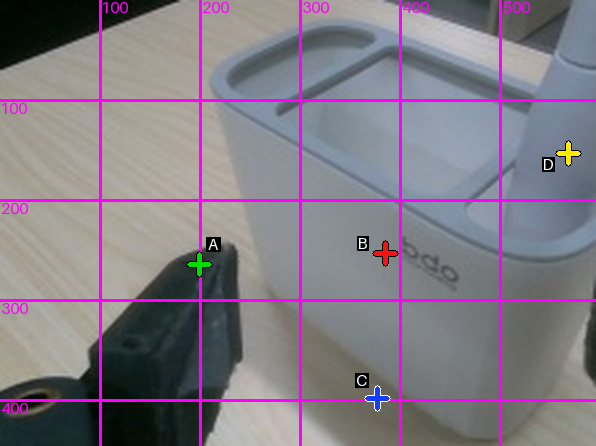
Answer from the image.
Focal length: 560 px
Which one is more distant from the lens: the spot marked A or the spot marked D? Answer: spot marked D
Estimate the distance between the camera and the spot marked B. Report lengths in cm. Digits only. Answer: 17.1
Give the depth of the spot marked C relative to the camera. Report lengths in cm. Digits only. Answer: 23.0
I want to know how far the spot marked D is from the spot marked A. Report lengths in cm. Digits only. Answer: 9.7
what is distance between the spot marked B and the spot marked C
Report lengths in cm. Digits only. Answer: 8.7
